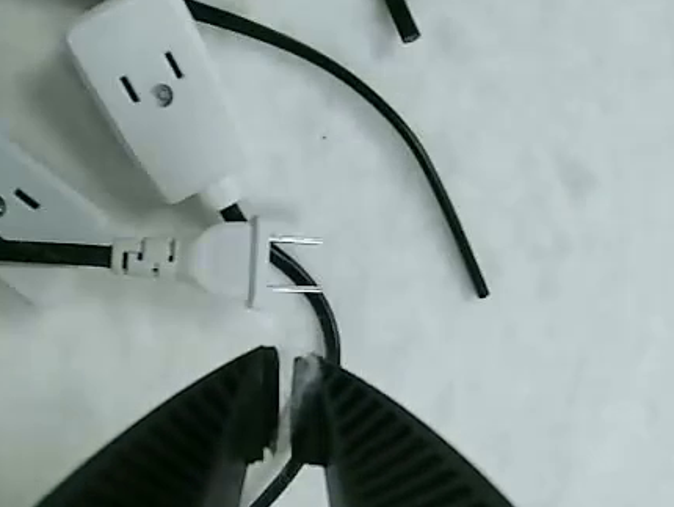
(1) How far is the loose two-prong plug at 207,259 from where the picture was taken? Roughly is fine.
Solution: 18 centimeters
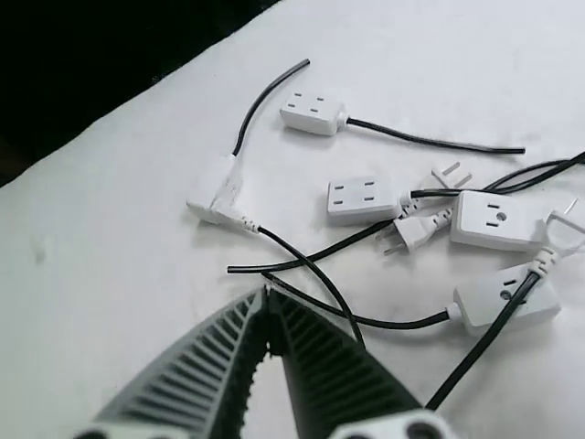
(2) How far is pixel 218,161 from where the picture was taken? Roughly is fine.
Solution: 33 centimeters
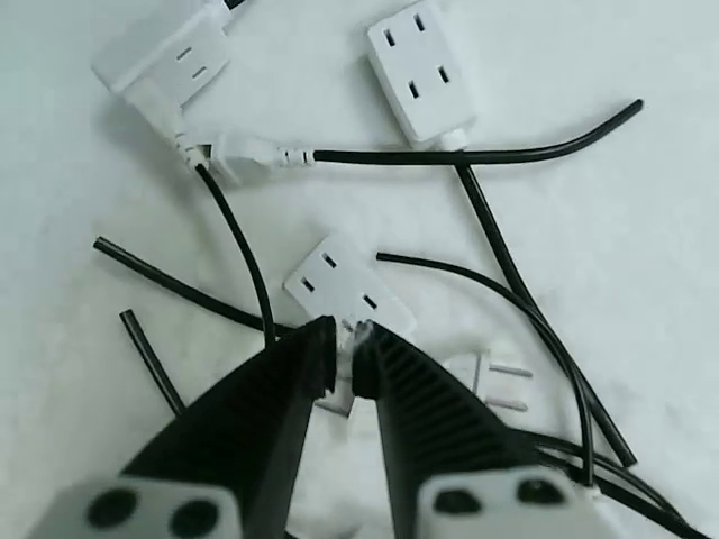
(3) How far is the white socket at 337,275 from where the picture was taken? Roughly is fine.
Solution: 19 centimeters
